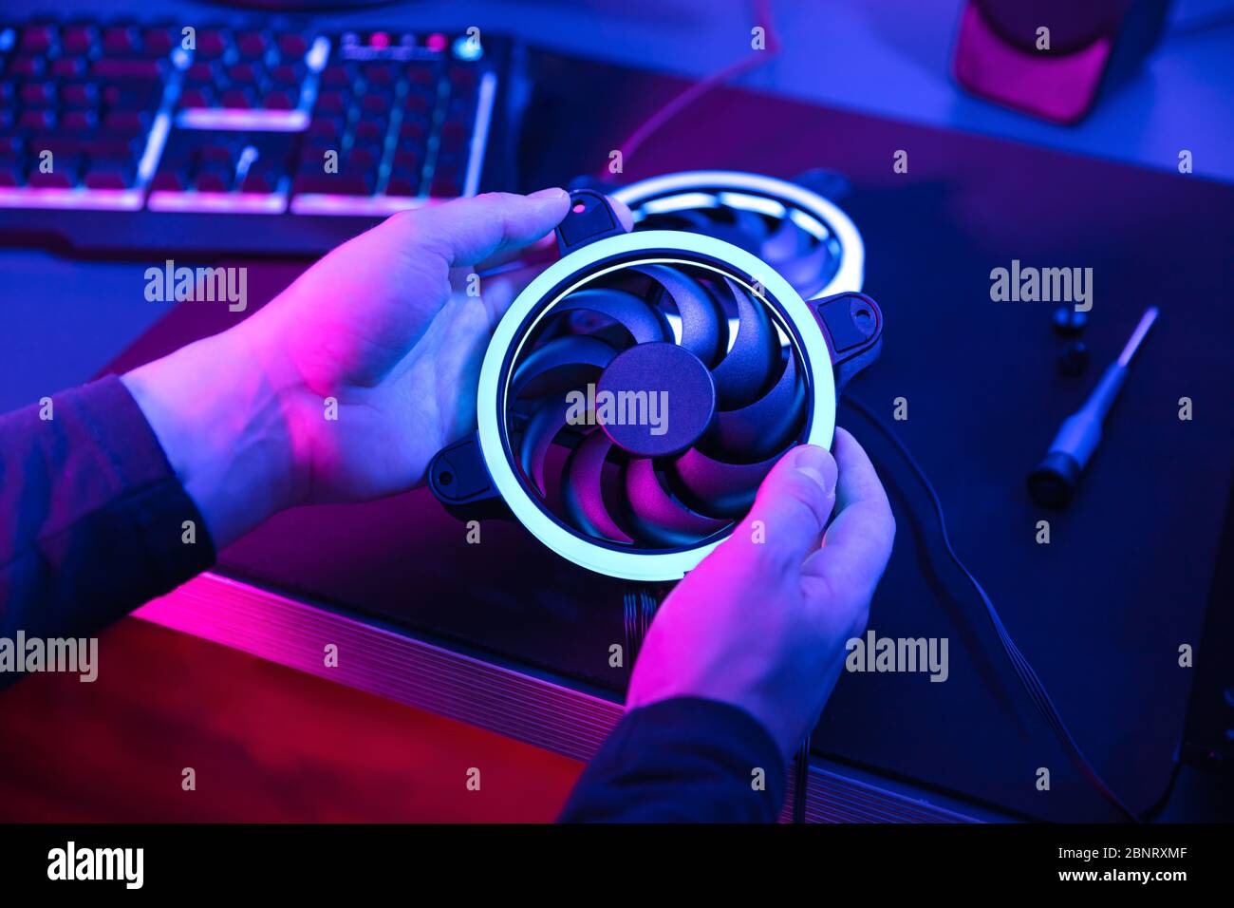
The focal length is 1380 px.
Between the black cable located at (1003, 633) and the keyboard key located at (333, 183), the one more in the foreground is the black cable.
Between the computer case fan located at (662, 378) and the spot at pixel (680, 3), the one more in the foreground is the computer case fan located at (662, 378).
Between the spot at pixel (306, 220) and the spot at pixel (177, 405), the one more in the foreground is the spot at pixel (177, 405).
A string stretched from the computer case fan located at (662, 378) to the keyboard key located at (333, 183) would measure 0.220 meters.
Along the camera's viewing axis, the screwdriver is 0.541 meters out.
The actual distance between the screwdriver located at (1082, 427) and the black cable located at (1003, 633) is close to 0.095 meters.
As far as I can tell, the spot at pixel (652, 567) is 0.481 meters from the camera.
